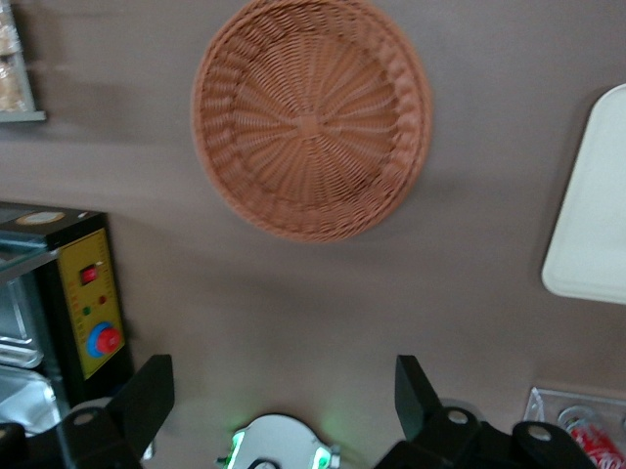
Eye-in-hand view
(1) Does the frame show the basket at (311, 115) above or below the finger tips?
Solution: Above.
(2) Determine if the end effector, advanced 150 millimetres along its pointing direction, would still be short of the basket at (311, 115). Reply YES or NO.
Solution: YES.
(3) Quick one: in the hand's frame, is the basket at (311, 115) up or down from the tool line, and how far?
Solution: Up: 156 millimetres.
